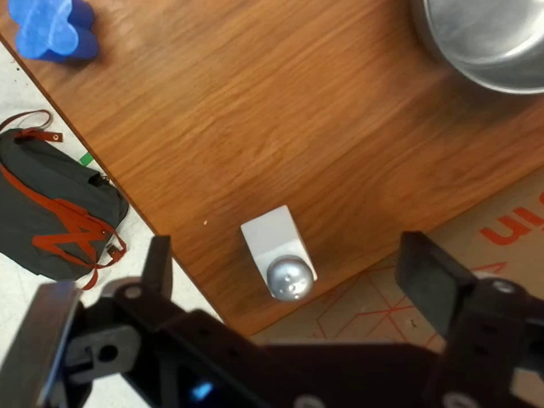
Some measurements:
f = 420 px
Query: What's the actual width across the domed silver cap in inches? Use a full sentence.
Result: The domed silver cap measures 1.1 in across.
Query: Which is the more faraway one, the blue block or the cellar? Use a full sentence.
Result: From the camera's viewpoint, the farther of the blue block and the cellar is the cellar.
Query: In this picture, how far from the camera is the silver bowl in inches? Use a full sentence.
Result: By my estimate, the silver bowl is 10.2 in from the camera.
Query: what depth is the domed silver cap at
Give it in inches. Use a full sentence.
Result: The camera's distance to the domed silver cap comes out to 9.4 in.
